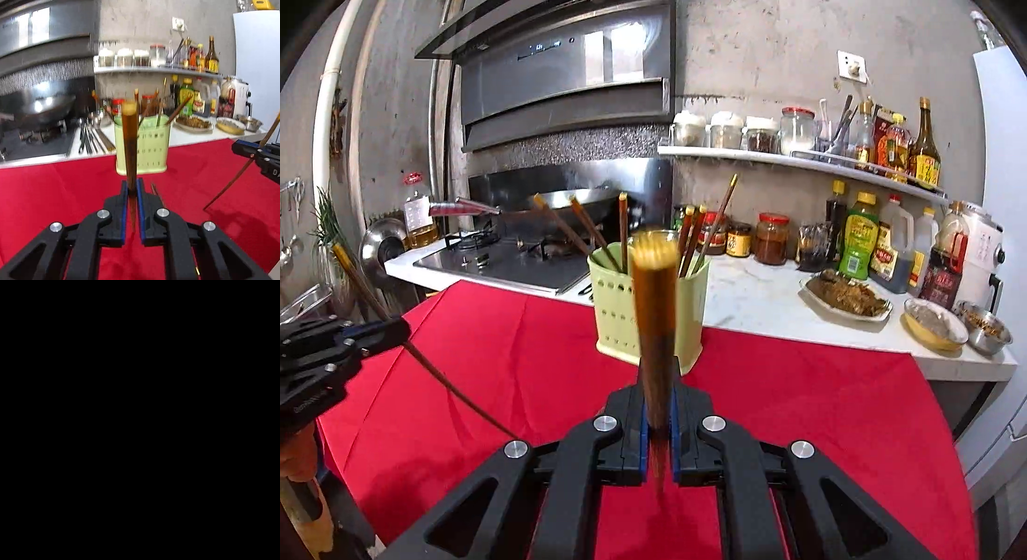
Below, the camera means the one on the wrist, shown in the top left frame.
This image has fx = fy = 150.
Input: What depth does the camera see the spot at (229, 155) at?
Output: 48.7cm
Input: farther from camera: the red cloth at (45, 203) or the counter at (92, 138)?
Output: The counter
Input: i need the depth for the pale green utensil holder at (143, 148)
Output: 37.2cm
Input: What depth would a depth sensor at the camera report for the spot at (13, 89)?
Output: 61.7cm
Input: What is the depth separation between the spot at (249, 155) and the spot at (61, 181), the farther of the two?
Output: 18.4cm
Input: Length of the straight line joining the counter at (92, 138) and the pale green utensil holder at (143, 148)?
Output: 31.6cm
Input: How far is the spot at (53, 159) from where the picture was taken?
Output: 43.9cm
